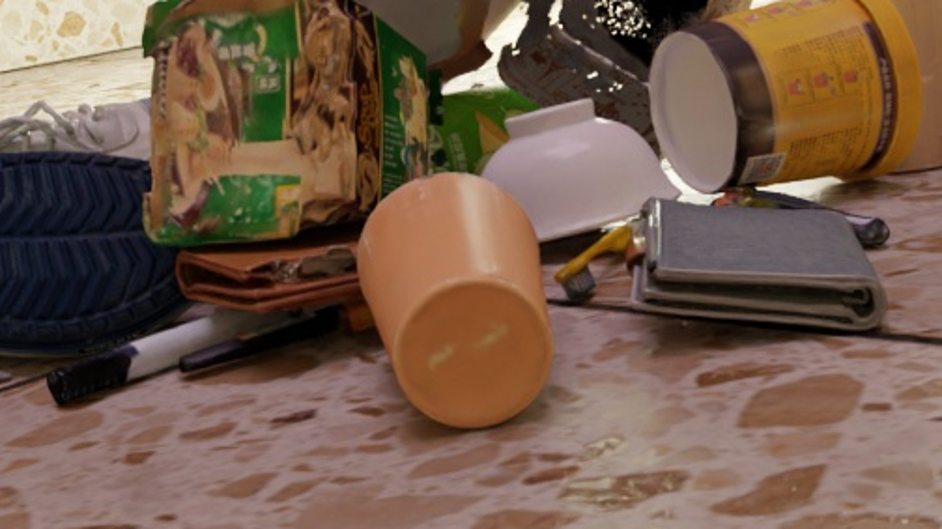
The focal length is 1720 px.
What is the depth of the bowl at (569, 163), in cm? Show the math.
Opposite edges: (482, 171), (678, 194)
Physical size ≈ 10.8 cm
Apparent size = √((678 − 482)² + (194 − 171)²) = 197 px
Distance from the camera = focal length × physical size ÷ apparent size = 1720 × 10.8 ÷ 197 = 94.3 cm
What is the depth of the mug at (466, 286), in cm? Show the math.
Opposite edges: (455, 173), (455, 429)
Physical size ≈ 10.1 cm
Apparent size = 429 − 173 = 256 px
Distance from the camera = focal length × physical size ÷ apparent size = 1720 × 10.1 ÷ 256 = 67.9 cm
